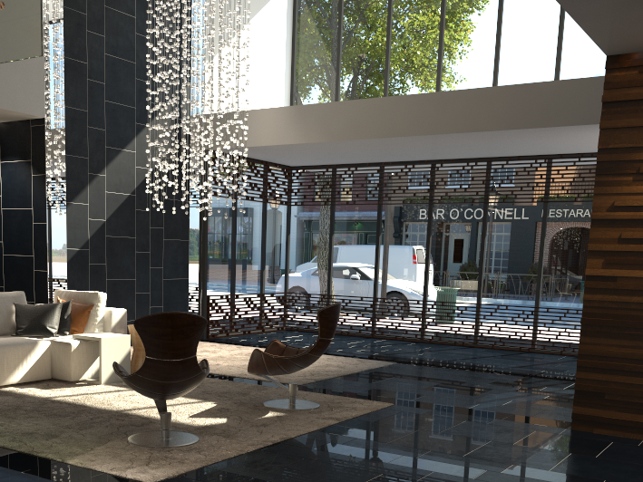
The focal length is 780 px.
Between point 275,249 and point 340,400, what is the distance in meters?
6.72

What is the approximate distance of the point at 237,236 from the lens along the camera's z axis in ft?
41.3

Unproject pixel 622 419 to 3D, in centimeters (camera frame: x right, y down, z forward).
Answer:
(229, 136, 597)

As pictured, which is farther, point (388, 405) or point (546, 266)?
point (546, 266)

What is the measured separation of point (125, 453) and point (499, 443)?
2.66 meters

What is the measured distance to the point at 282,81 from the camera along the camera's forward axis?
13666 mm

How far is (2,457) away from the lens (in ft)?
15.1

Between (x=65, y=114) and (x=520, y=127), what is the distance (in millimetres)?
5323

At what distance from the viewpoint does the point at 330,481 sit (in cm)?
439

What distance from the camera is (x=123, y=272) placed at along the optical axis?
10.4 meters

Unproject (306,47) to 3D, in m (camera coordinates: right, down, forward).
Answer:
(-0.28, -3.13, 13.78)

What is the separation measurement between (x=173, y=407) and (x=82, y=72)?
16.9 ft

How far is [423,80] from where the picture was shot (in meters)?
12.7

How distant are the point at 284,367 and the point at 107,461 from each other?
2.18 meters

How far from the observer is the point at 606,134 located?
20.3ft

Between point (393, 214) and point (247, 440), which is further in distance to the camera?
point (393, 214)

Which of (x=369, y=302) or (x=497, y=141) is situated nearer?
(x=497, y=141)

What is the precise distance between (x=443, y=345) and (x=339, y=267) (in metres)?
2.28

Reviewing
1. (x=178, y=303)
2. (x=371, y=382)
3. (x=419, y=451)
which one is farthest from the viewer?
(x=178, y=303)

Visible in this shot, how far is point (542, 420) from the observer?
648cm

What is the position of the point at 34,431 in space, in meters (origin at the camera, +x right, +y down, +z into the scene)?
(-2.02, 1.33, 5.27)

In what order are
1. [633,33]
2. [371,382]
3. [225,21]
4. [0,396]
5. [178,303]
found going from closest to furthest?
[633,33], [0,396], [371,382], [178,303], [225,21]

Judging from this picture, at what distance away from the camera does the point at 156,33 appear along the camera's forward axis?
10048mm
